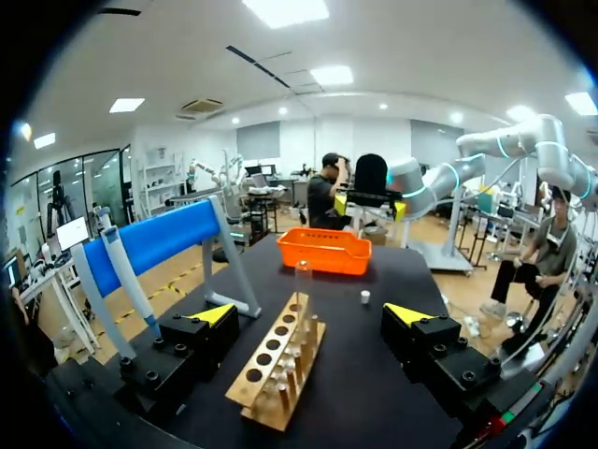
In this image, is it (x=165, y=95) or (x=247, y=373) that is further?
(x=165, y=95)

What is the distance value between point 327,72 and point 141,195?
14.621 feet

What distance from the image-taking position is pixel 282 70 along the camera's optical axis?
2.20 metres

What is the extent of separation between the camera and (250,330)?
1.234 feet

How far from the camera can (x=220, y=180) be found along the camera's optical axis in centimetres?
265.5

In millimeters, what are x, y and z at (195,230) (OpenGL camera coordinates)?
(-196, 6, -306)

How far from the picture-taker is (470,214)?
359.8 centimetres

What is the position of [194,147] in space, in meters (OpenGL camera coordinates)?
(-3.079, 2.348, -4.354)

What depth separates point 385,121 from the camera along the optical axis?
4.38 meters

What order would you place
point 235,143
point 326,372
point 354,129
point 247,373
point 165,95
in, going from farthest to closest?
point 235,143 > point 354,129 > point 165,95 > point 326,372 > point 247,373

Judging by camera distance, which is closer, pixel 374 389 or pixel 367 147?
pixel 374 389

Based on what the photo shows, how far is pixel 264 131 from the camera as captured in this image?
5.40 m

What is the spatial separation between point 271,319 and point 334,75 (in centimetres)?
329.8

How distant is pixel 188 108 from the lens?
9.717ft

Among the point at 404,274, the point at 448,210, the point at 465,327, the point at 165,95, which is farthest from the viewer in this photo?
the point at 448,210

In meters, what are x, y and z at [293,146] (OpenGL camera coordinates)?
(-0.427, 2.520, -5.306)

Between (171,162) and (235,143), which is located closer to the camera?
(171,162)

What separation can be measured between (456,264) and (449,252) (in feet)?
0.76

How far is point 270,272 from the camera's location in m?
0.61

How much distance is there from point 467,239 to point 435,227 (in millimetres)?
793

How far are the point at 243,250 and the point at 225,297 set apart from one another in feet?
4.47

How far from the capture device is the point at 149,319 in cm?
17.2

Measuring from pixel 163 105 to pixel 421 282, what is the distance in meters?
4.41
